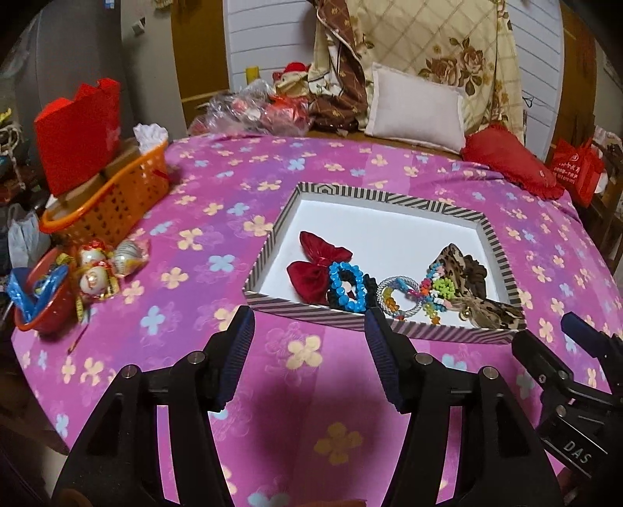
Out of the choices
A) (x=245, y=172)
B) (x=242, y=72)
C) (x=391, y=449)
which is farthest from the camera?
(x=242, y=72)

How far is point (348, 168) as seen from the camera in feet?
1.681

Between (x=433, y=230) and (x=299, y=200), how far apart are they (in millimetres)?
228

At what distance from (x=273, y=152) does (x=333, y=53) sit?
1.749 ft

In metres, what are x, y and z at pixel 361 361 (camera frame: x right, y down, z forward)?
(0.053, 0.105, 0.217)

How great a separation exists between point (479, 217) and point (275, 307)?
36.1cm

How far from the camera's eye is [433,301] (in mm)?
247

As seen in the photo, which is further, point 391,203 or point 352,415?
point 391,203

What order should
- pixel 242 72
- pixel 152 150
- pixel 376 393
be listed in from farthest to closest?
1. pixel 242 72
2. pixel 152 150
3. pixel 376 393

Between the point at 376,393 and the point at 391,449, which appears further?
the point at 376,393

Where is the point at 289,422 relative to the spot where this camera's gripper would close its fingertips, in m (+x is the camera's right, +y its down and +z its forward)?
(-0.016, 0.114, 0.046)

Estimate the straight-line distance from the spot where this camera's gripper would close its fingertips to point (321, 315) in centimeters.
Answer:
10.5

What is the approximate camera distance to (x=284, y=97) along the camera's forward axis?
31.84 inches

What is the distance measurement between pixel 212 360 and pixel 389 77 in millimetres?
1095

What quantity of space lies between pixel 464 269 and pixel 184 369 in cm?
29.2

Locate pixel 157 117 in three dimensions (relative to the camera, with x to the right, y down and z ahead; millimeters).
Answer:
(-954, -875, 1118)

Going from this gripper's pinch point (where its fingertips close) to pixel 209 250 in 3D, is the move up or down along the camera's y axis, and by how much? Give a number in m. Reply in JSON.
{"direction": "up", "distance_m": 0.041}

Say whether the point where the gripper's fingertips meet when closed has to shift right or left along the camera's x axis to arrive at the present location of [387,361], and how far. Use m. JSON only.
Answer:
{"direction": "right", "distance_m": 0.031}

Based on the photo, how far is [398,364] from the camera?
0.248 feet

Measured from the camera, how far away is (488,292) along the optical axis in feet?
0.858

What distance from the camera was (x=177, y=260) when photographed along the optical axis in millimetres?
320

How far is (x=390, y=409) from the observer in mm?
180

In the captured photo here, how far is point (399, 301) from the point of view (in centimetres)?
26.4

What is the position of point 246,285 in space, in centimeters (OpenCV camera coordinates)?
(-6.4, 3.1, 24.1)

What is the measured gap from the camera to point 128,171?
33.7 centimetres

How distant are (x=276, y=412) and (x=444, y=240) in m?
0.331

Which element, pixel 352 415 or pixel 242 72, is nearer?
pixel 352 415
